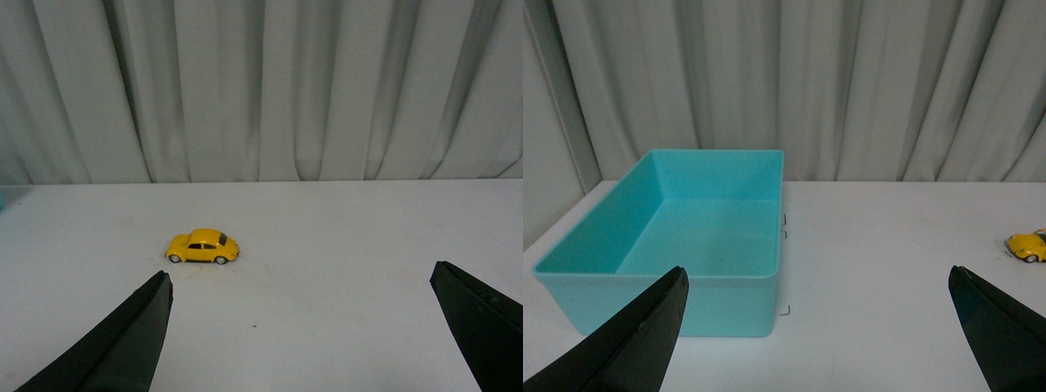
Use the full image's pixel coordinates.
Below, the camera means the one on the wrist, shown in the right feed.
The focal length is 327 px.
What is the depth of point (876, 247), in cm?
52.0
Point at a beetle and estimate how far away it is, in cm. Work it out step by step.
Position in the image: (1027, 246)
Edges: (1025, 233), (1026, 261)
Apparent size = √((1026 - 1025)² + (261 - 233)²) = 28 px
Physical size ≈ 4.3 cm
Distance from the camera = focal length · physical size / apparent size = 327 · 4.3 / 28 = 50.2 cm
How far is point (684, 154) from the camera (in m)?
0.559
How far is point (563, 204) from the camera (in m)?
0.586
